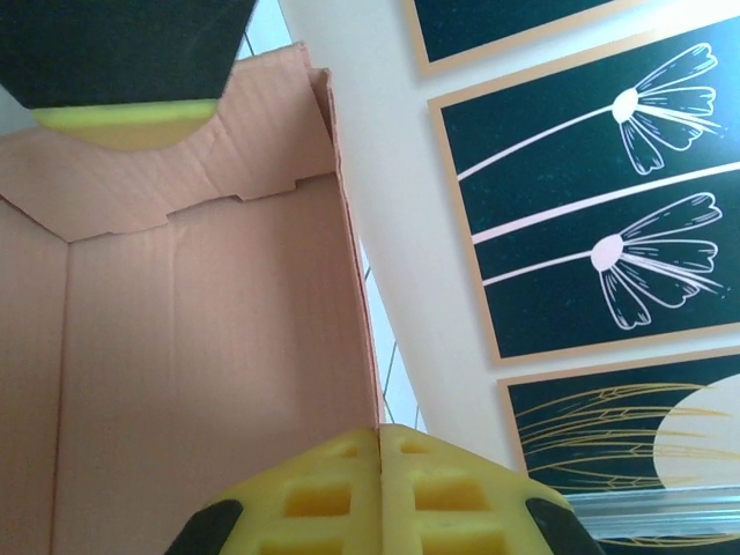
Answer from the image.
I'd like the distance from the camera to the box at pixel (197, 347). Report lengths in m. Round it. 0.14m.
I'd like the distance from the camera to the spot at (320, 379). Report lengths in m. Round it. 0.13m.
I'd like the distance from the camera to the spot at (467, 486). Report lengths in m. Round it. 0.07m.
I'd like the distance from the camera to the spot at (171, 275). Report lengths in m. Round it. 0.15m.
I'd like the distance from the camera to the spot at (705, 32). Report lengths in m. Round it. 0.39m.
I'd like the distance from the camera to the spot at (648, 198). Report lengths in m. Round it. 0.46m.
